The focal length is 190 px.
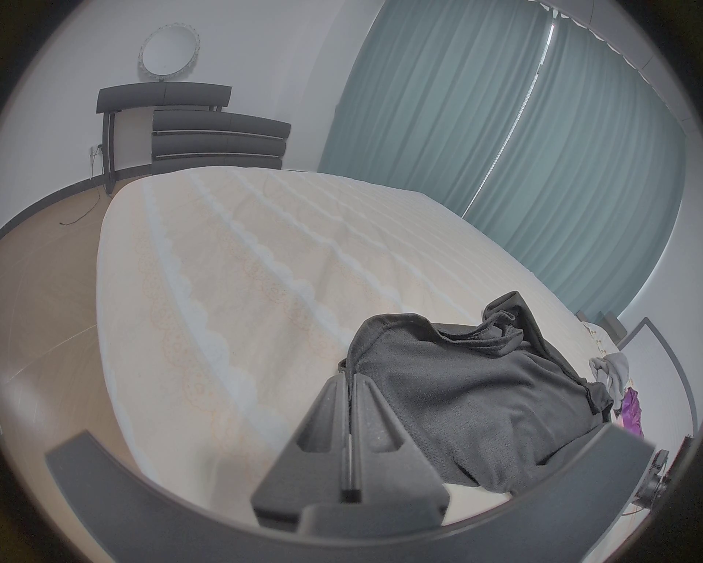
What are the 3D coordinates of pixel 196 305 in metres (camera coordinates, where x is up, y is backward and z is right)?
(-0.016, -0.106, -0.105)

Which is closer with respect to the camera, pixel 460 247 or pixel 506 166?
pixel 460 247

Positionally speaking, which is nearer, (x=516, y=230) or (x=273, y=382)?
(x=273, y=382)

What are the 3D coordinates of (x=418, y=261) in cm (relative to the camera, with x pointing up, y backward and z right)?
(3.0, -28.0, 10.3)

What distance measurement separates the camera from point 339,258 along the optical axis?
207 mm

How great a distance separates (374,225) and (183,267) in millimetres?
280

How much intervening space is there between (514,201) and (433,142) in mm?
774

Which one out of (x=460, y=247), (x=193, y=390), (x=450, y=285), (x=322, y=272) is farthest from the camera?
(x=460, y=247)

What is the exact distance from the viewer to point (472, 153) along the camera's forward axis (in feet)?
3.64

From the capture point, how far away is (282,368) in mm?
103

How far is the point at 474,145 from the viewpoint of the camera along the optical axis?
1.07m

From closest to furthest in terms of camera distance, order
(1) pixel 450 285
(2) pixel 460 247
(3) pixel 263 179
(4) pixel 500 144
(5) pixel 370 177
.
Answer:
1. (1) pixel 450 285
2. (3) pixel 263 179
3. (2) pixel 460 247
4. (4) pixel 500 144
5. (5) pixel 370 177

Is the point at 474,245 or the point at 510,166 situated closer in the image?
the point at 474,245

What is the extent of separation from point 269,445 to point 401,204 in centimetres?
63.3

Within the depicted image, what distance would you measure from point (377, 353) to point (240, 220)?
201mm

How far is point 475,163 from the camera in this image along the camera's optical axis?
3.698 feet

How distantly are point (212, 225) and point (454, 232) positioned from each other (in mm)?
645

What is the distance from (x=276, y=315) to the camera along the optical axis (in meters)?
0.13

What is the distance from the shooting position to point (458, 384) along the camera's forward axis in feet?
0.41

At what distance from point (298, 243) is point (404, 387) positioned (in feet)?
0.56

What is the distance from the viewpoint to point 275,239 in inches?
7.51

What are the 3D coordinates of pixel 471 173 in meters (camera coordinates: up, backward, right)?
(0.819, -1.173, 0.918)

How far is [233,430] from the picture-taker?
0.07m
